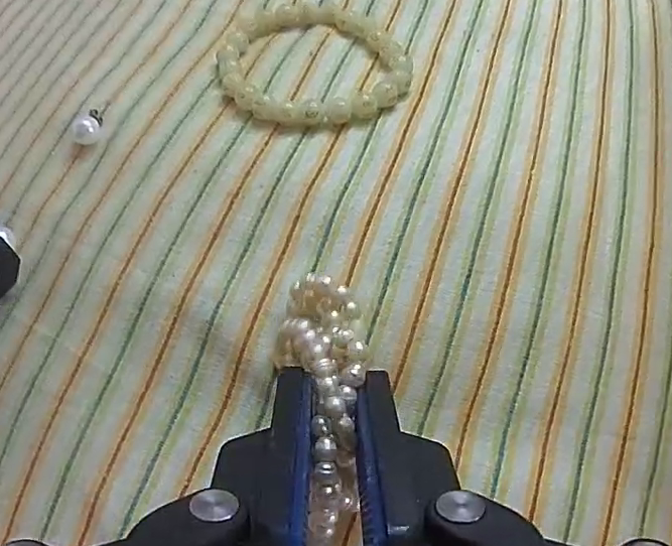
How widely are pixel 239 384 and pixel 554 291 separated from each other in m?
0.08

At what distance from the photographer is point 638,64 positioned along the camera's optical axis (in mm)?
183

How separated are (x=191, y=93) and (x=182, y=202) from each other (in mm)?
43

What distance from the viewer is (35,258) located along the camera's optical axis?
15.8cm

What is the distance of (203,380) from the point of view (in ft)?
0.46

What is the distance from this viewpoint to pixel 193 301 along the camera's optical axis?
150 millimetres

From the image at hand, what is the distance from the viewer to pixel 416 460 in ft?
0.31

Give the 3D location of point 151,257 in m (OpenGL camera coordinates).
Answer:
(-0.048, 0.004, -0.156)

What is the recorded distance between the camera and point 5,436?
0.14m

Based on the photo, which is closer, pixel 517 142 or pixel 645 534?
pixel 645 534

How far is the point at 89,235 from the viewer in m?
0.16

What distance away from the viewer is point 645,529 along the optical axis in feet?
0.39

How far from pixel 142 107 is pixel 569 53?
14.0 cm

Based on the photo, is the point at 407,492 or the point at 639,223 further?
the point at 639,223

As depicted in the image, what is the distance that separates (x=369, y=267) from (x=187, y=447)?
6.2cm

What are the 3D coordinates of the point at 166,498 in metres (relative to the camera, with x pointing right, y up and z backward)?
(-0.037, -0.051, -0.129)

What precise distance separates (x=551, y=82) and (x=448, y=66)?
33 millimetres

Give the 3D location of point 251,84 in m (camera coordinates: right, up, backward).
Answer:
(-0.025, 0.057, -0.179)

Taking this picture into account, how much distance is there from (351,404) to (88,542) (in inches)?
2.71

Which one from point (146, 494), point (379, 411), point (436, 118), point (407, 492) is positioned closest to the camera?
point (407, 492)

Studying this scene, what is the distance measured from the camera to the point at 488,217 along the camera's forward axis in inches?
6.23

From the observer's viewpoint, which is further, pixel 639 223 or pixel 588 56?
pixel 588 56

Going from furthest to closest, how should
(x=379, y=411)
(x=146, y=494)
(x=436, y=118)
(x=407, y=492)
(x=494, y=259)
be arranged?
(x=436, y=118) → (x=494, y=259) → (x=146, y=494) → (x=379, y=411) → (x=407, y=492)
